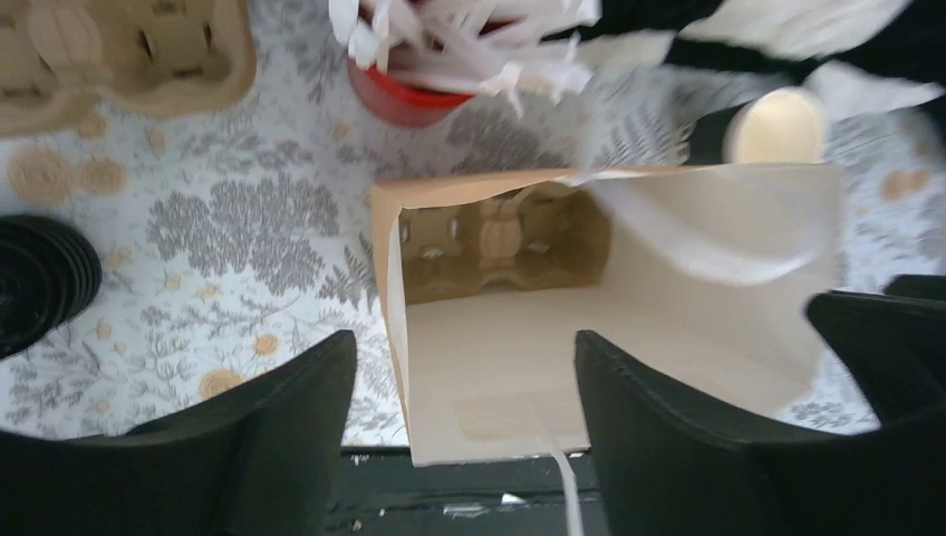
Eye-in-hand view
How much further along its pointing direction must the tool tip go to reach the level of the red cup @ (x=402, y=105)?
21.2cm
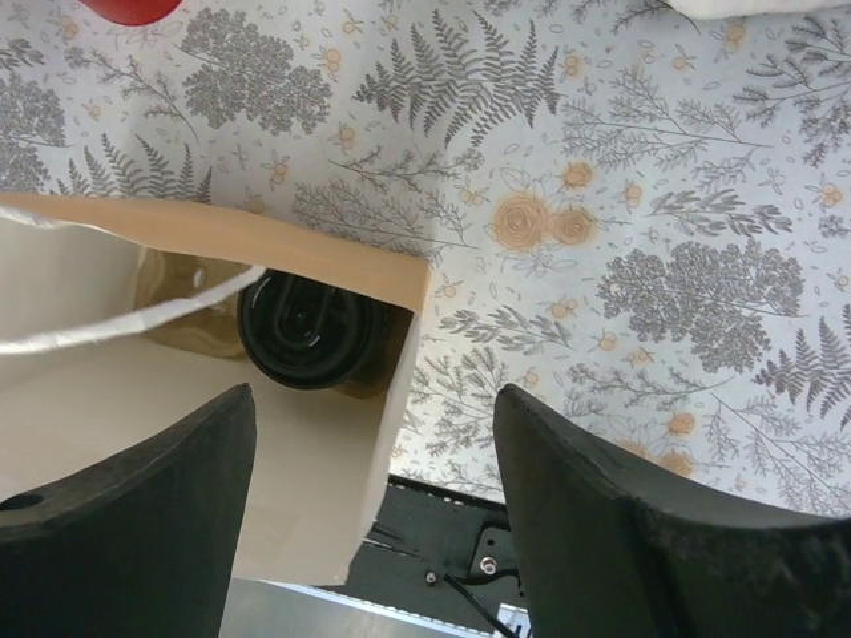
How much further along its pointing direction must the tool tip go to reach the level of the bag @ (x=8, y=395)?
8.2cm
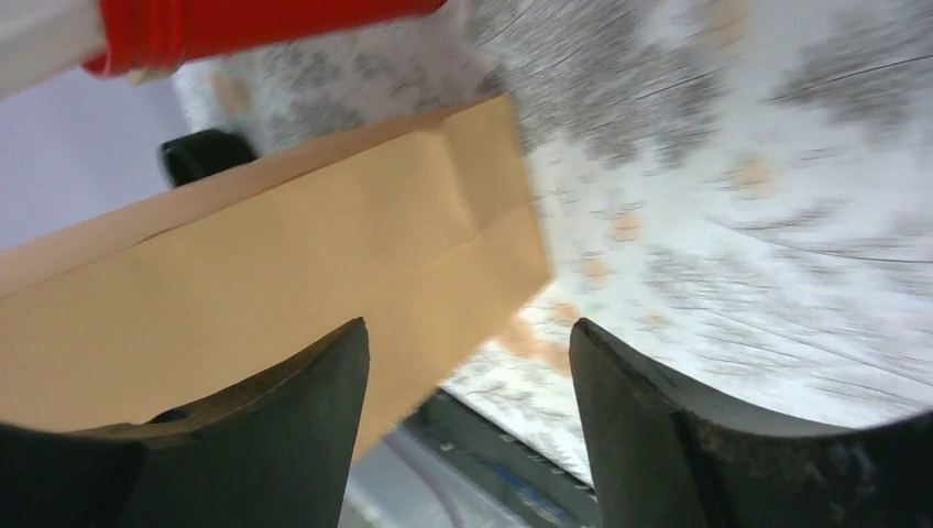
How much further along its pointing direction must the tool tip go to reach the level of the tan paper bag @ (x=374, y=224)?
6.1cm
